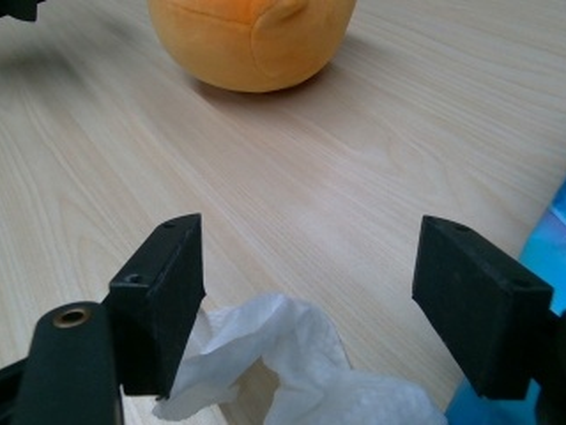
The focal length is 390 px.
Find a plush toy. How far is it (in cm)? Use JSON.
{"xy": [250, 45], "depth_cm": 22.5}
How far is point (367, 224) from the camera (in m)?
0.202
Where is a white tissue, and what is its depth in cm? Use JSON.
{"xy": [276, 330], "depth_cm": 13.8}
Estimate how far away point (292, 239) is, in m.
0.201
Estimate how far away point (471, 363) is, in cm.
7.7
